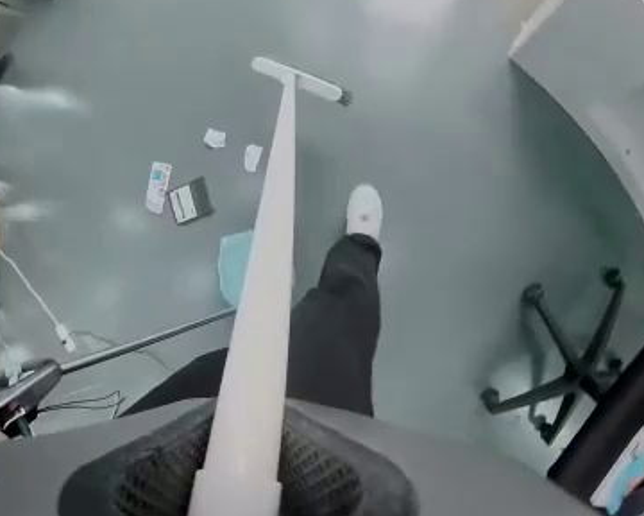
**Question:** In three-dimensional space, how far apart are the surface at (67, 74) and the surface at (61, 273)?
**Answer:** 1113 millimetres.

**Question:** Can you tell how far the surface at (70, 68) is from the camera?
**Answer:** 814 millimetres.

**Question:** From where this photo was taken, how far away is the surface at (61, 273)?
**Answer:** 1038 millimetres.

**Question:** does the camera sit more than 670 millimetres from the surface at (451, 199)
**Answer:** Yep.

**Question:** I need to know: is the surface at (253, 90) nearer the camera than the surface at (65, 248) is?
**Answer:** Yep.

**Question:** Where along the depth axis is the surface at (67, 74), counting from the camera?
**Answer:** 819 millimetres.

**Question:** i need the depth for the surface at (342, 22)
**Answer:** 771 millimetres.

